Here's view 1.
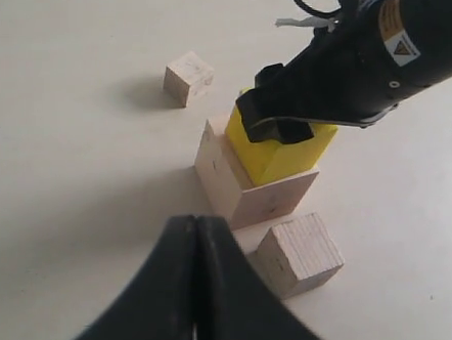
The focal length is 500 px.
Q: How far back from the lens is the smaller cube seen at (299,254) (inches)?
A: 17
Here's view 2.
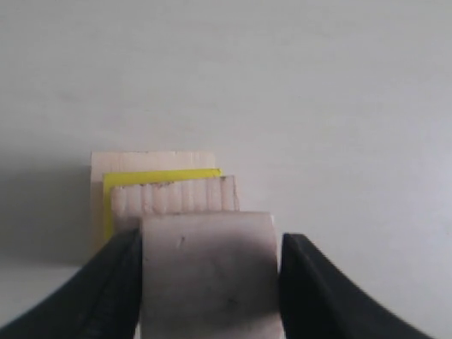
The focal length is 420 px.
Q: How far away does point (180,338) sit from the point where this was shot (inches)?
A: 3
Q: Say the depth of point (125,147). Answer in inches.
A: 14
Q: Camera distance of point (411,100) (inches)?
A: 17
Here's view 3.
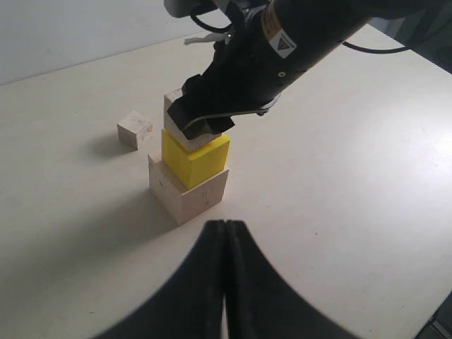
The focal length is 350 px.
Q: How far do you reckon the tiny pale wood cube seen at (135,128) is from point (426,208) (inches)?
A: 19
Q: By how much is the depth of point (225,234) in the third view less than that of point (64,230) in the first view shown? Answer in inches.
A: 14
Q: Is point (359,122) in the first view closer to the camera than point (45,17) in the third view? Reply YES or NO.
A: YES.
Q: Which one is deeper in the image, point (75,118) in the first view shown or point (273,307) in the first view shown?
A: point (75,118) in the first view shown
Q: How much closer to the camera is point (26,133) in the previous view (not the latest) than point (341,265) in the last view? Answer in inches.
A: 6
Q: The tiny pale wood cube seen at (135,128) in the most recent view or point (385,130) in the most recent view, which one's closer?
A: tiny pale wood cube seen at (135,128) in the most recent view
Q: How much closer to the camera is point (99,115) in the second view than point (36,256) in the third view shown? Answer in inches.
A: 4
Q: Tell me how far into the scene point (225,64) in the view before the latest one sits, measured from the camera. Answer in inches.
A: 15
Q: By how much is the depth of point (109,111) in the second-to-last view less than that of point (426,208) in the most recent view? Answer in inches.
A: 9
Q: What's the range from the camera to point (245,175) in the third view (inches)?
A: 22
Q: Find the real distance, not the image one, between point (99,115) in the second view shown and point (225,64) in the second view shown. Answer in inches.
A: 5
